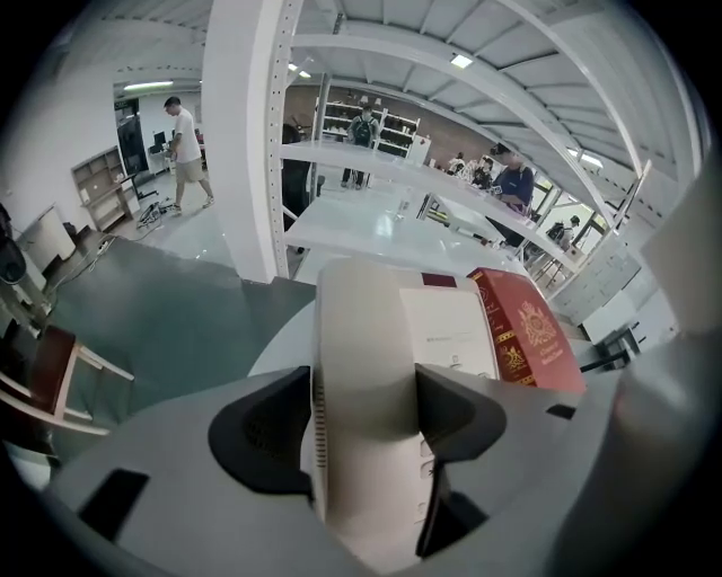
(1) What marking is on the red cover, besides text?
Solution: Crest
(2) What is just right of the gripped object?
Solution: It is a red book with gold decoration.
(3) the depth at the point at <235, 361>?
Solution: Around 0.632 metres
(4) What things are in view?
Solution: A telephone with its handset between the gripper jaws, a red book, white shelving, a chair, and several people in a workshop-like room.
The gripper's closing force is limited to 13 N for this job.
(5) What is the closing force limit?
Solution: 13 N
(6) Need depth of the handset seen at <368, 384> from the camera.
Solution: Around 0.077 metres
